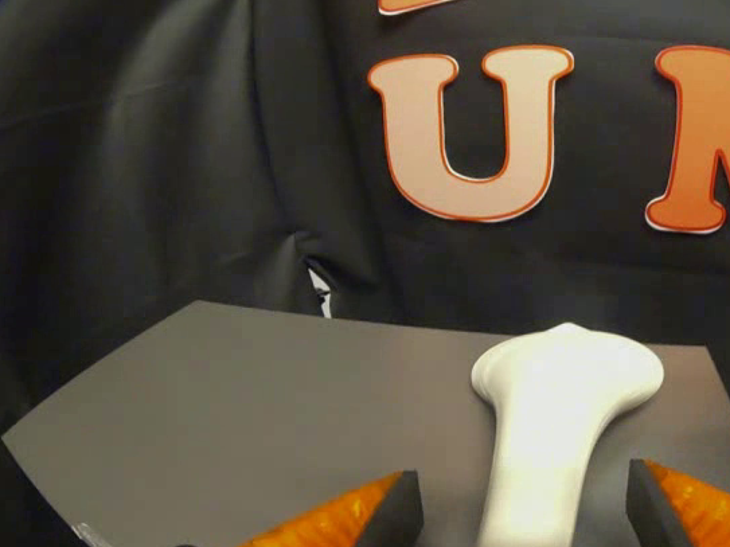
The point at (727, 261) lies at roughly 17.8 inches from the camera.
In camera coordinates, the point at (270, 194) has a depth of 36.5 inches.
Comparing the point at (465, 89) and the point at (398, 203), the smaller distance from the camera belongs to the point at (465, 89).
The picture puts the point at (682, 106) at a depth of 16.9 inches.
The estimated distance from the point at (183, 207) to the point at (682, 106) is 32.8 inches.
